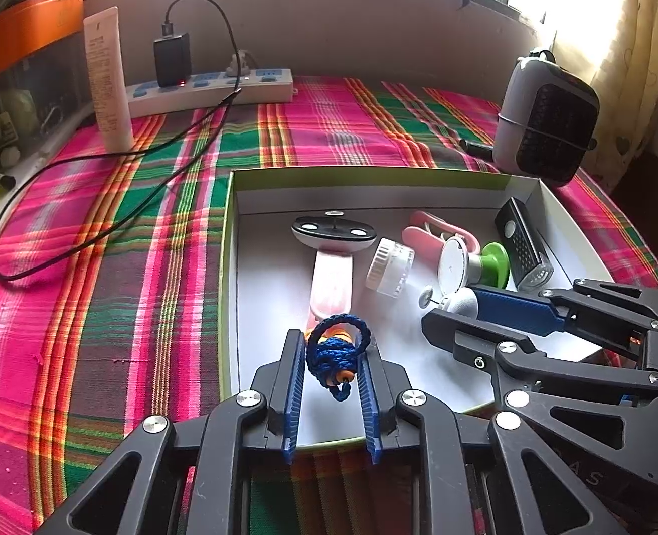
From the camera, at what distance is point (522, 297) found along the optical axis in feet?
0.41

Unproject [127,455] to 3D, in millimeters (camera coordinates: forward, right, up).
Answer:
(52, -48, -45)

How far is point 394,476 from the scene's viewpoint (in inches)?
4.19

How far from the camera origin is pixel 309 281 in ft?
0.54

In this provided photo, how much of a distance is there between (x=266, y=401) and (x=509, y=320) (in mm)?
119

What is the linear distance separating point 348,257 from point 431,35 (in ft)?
1.71

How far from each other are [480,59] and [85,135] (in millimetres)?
686

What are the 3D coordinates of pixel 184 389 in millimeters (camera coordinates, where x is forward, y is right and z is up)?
(121, -65, -55)

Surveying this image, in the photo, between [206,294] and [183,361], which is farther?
[206,294]

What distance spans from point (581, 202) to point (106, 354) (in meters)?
0.47

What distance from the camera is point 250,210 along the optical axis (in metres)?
0.19

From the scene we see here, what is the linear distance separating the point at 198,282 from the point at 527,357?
159mm

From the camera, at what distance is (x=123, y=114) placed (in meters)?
0.21

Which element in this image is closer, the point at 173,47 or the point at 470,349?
the point at 470,349

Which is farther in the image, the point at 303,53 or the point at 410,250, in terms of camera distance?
the point at 303,53

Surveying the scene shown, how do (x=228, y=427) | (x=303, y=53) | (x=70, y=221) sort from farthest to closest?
(x=303, y=53) → (x=70, y=221) → (x=228, y=427)

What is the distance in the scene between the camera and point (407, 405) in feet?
0.25

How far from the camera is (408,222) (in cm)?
20.4

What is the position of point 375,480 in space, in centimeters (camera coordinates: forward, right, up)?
(10.5, 1.9, -8.8)

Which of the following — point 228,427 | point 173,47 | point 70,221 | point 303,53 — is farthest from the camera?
point 303,53

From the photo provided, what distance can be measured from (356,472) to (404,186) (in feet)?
0.55

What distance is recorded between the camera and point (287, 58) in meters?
0.42

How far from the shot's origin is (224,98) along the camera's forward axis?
0.30m
